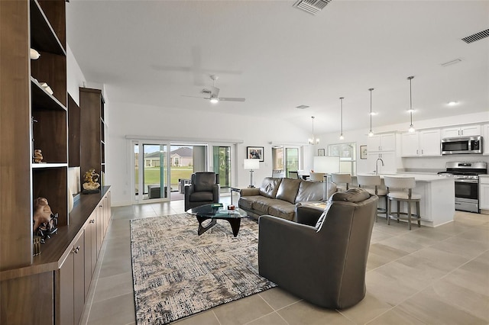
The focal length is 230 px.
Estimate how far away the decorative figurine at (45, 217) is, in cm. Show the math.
Opposite edges: (44, 197), (43, 242)
Actual size: about 30.7 cm
Apparent size = sqrt((44 - 43)^2 + (242 - 197)^2) = 45 px
Distance from the camera = focal length * actual size / apparent size = 230 * 30.7 / 45 = 156.9 cm
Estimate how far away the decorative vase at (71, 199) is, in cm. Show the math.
Opposite edges: (69, 188), (70, 212)
Actual size: about 25.6 cm
Apparent size = sqrt((70 - 69)^2 + (212 - 188)^2) = 24 px
Distance from the camera = focal length * actual size / apparent size = 230 * 25.6 / 24 = 245.3 cm
